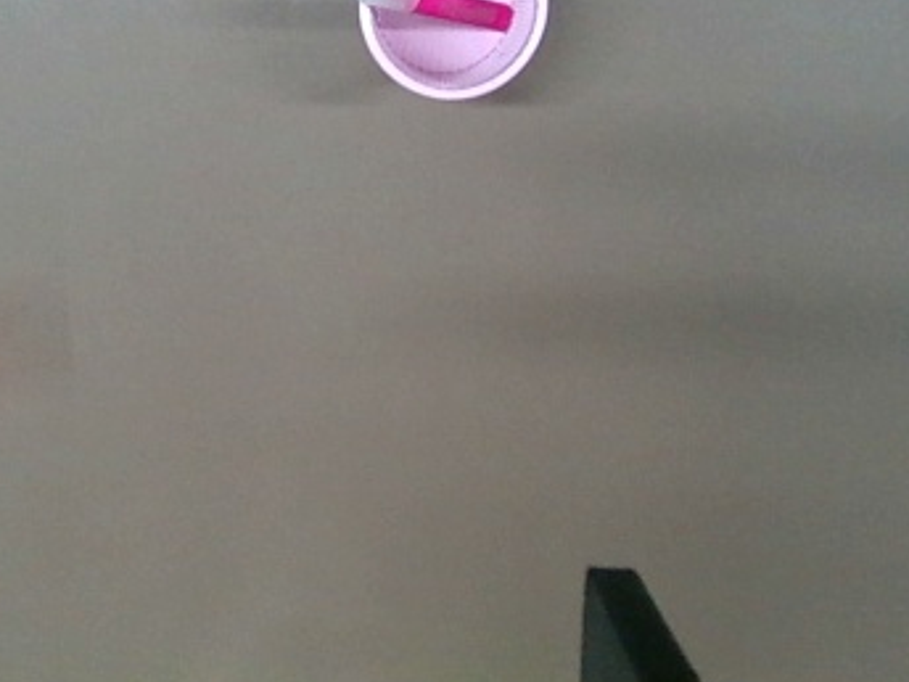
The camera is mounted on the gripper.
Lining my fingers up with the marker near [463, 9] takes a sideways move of 0.071 m right.
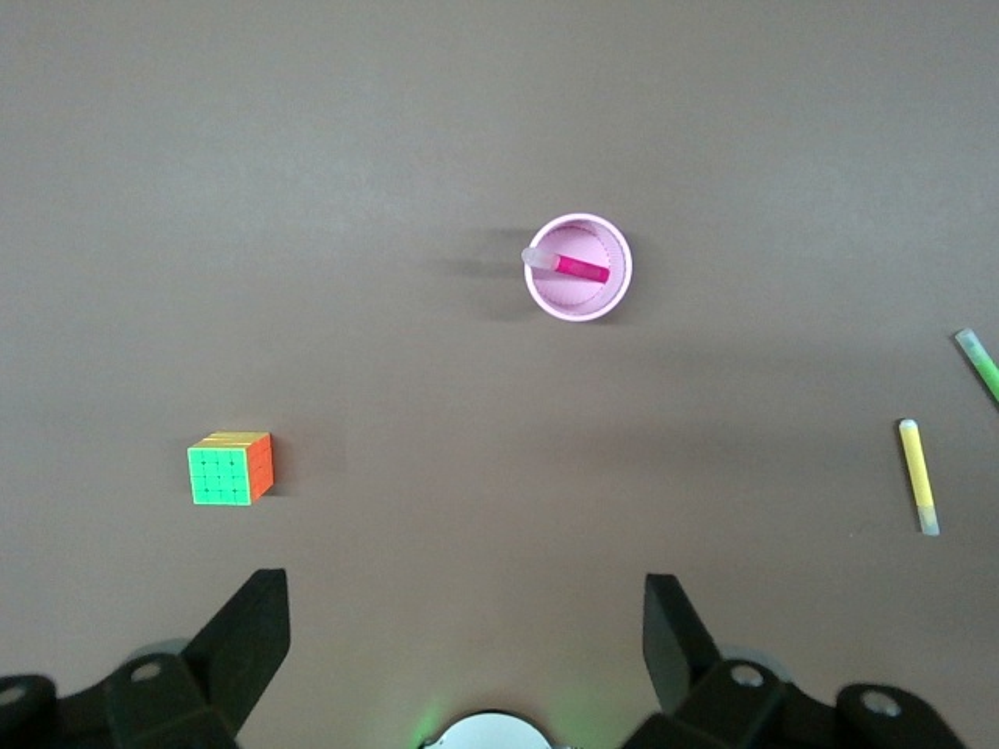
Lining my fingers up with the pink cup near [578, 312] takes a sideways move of 0.076 m right.
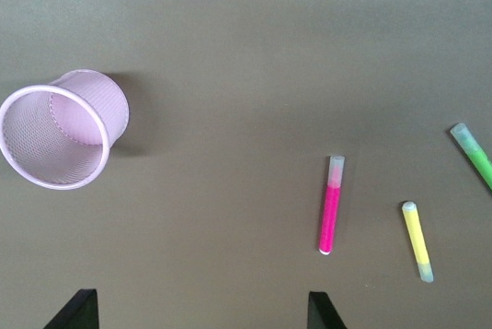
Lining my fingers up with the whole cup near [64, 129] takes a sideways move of 0.162 m left.
